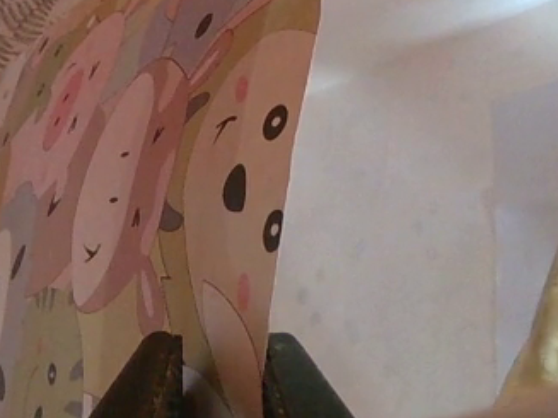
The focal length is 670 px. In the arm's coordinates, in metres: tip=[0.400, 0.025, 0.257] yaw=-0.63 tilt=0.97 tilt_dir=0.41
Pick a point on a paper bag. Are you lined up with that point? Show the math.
Paper bag: pixel (122, 207)
Spot straight below the gripper: (212, 362)
Error right in the image: about 0.007 m, after correcting for the viewing angle (in raw pixels, the point is left of the landing spot)
Error up in the image: about 0.033 m
Image right, in the arm's axes = (cos(yaw), sin(yaw)) = (cos(-0.63), sin(-0.63)) = (0.808, -0.589)
Image up, in the arm's axes = (-sin(yaw), cos(yaw)) = (0.589, 0.808)
Move = error right * image right + error up * image up = 0.007 * (0.808, -0.589) + 0.033 * (0.589, 0.808) = (0.025, 0.023) m
New position = tip + move = (0.400, 0.025) + (0.025, 0.023) = (0.425, 0.048) m
Length of the move = sqrt(0.025^2 + 0.023^2) = 0.034 m
Lined up (within 0.02 m)? 0.034 >= 0.02, so no
